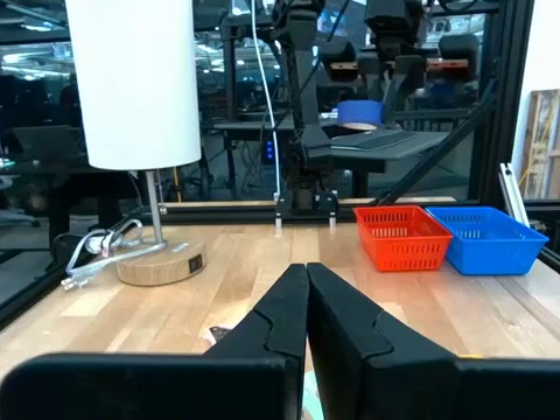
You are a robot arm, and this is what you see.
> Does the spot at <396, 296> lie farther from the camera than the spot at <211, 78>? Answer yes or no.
no
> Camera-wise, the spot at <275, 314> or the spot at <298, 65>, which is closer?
the spot at <275, 314>
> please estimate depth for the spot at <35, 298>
~20 inches
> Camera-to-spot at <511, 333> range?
~16 inches
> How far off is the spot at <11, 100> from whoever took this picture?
~135 inches
